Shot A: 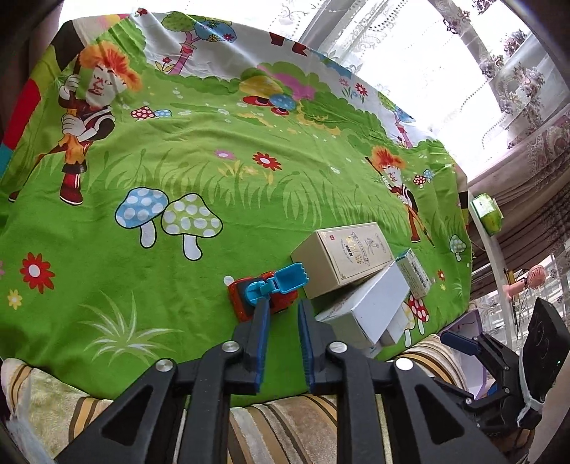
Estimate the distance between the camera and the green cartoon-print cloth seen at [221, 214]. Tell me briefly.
Its depth is about 210 mm.
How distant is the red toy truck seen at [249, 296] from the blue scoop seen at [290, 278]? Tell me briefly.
About 33 mm.
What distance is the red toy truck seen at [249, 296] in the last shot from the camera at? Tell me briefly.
About 156 mm.
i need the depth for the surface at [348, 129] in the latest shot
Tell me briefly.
Looks like 437 mm.
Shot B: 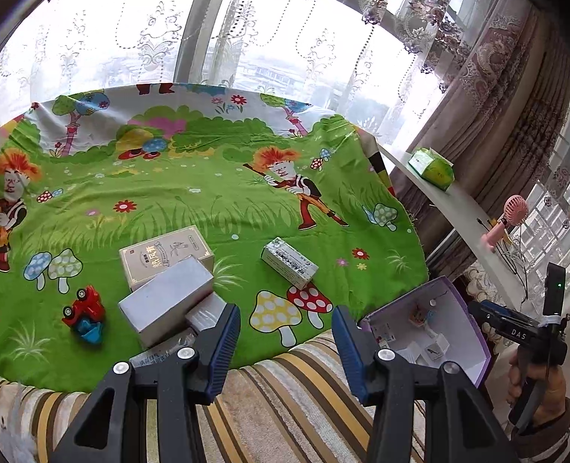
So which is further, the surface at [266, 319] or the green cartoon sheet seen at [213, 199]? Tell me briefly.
The green cartoon sheet seen at [213, 199] is more distant.
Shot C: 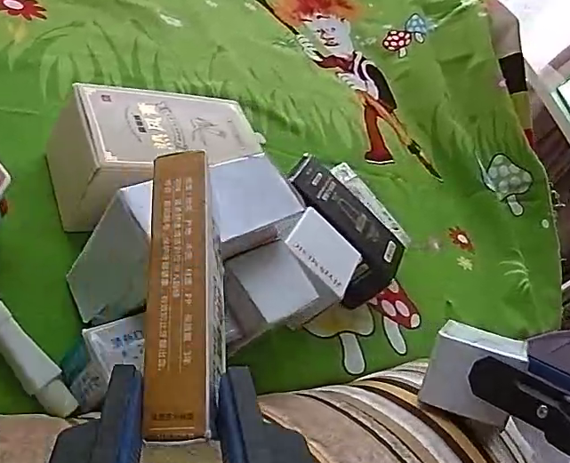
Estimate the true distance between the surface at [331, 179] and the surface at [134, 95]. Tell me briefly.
Around 130 mm, point to point.
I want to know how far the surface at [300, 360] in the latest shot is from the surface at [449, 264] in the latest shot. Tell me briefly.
Straight line: 199 mm.
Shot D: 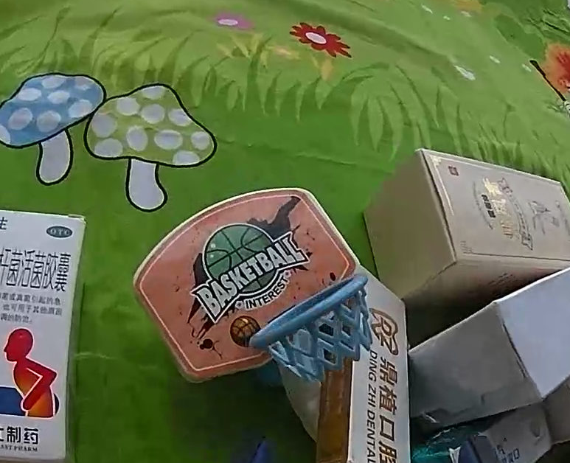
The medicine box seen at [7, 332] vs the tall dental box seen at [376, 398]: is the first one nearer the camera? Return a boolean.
true
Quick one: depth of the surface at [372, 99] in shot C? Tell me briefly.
About 536 mm from the camera.
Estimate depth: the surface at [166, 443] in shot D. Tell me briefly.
134 mm or so.
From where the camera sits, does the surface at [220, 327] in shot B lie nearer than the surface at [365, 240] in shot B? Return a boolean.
true
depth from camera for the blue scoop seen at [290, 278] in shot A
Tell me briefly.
Approximately 158 mm.
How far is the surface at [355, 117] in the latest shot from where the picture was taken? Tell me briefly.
Looks like 248 mm.
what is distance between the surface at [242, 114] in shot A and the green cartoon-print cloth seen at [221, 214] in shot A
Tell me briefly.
I'd say 217 mm.
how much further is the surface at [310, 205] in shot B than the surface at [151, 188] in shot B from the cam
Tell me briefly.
I'd say 102 mm.
